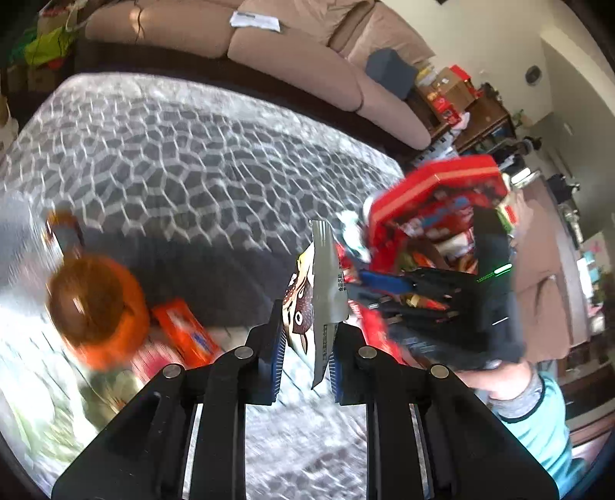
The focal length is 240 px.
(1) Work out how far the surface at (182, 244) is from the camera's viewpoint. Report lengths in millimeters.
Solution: About 228 millimeters.
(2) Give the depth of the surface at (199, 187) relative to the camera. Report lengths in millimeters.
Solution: About 264 millimeters.
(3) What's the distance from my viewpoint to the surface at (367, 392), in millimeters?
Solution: About 64 millimeters.
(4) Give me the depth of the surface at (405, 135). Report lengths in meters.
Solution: About 1.145 meters.
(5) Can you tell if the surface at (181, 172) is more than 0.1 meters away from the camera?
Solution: Yes.
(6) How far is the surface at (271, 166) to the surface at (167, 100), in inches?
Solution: About 8.4 inches.
